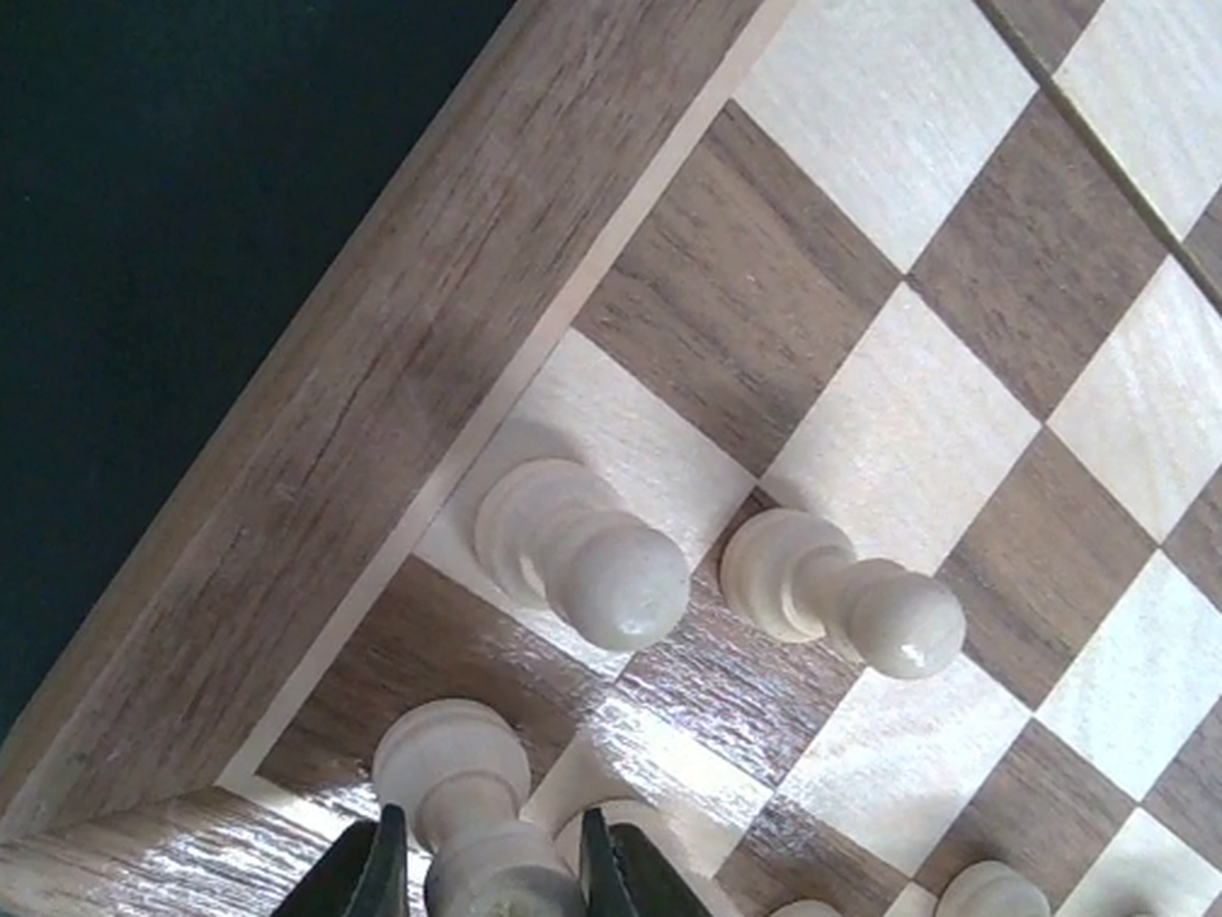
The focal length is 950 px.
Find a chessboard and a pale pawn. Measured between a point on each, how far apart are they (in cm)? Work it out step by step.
Chessboard: pixel (878, 243), depth: about 11.0 cm
Pale pawn: pixel (791, 573), depth: about 10.7 cm
Gap across the image: about 4.0 cm
Depth gap = 11.0 - 10.7 = 0.3 cm
Total distance = sqrt(gap across the image^2 + depth gap^2) = sqrt(4.0^2 + 0.3^2) = 4.0 cm
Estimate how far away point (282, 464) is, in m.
0.097
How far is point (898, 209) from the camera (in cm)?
11.0
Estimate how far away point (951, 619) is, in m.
0.092
